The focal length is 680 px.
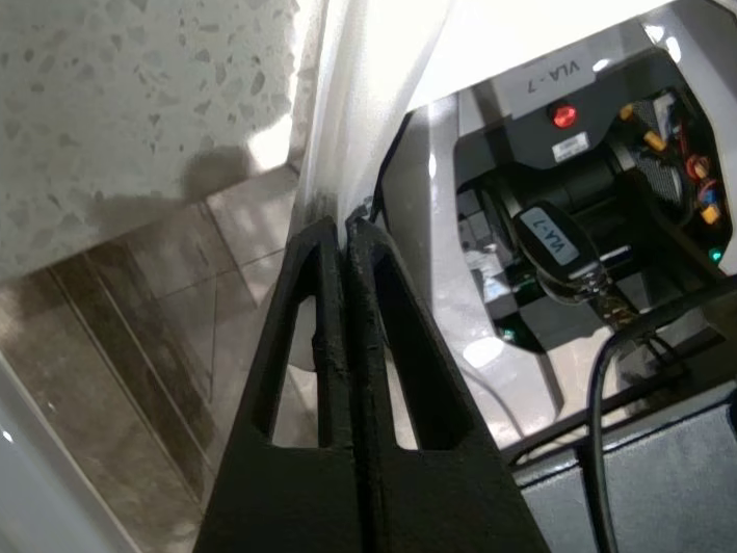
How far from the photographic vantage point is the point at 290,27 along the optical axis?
0.439 ft

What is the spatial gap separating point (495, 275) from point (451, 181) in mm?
152

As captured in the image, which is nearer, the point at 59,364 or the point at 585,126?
the point at 59,364

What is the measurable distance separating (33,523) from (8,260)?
15.80 inches

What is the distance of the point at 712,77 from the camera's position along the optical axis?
816 mm

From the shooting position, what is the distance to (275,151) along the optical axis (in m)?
0.145

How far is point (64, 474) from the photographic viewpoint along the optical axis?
0.466 metres

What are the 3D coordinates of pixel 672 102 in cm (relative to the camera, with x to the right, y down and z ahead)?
(35.6, -20.8, 84.8)

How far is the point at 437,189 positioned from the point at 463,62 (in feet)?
2.253

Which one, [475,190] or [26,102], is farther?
[475,190]

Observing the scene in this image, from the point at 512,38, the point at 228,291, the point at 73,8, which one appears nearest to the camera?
the point at 73,8

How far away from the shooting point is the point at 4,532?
1.522 feet

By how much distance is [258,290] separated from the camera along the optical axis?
3.434 ft

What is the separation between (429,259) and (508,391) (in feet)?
0.858

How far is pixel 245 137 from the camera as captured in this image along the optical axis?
0.142m

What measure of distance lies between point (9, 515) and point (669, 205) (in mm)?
838

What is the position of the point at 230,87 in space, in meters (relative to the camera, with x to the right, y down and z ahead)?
(-0.029, -0.039, 0.136)

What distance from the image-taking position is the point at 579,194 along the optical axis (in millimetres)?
873

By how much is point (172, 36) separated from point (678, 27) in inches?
31.41

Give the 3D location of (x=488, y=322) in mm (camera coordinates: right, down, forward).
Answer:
(155, 61, 927)

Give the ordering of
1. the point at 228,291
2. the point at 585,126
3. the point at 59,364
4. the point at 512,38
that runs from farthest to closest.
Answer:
the point at 228,291
the point at 585,126
the point at 59,364
the point at 512,38

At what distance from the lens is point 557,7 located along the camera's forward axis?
0.144 m

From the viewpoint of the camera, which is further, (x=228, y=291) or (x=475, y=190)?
(x=228, y=291)
